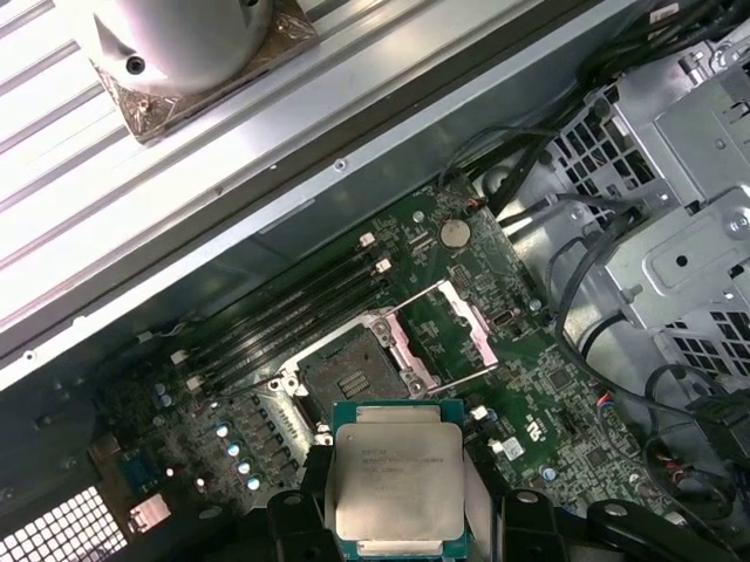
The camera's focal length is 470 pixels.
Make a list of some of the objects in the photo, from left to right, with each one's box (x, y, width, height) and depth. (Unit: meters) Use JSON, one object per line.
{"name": "green computer motherboard", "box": [101, 180, 566, 334], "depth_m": 0.321}
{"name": "black cable", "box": [437, 124, 122, 67], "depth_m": 0.308}
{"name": "black cable", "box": [499, 193, 134, 35], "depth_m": 0.277}
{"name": "black cable", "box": [581, 311, 45, 48], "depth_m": 0.322}
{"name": "black cable", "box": [645, 364, 82, 69], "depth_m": 0.303}
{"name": "black cable", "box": [683, 467, 54, 54], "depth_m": 0.297}

